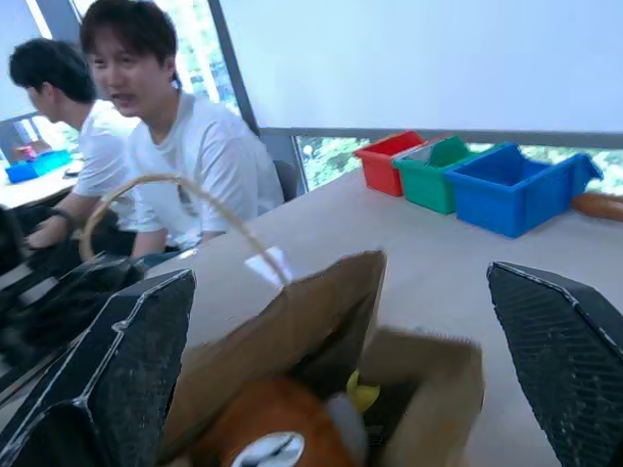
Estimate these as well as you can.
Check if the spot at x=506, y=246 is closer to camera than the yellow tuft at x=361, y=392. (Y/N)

N

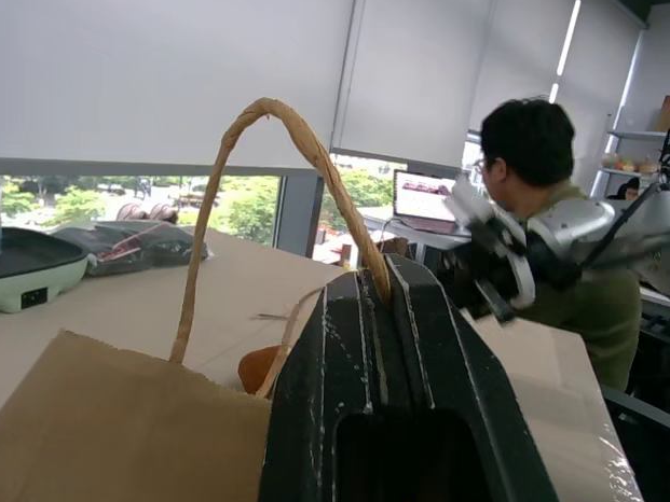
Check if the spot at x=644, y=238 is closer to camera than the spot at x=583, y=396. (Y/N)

Y

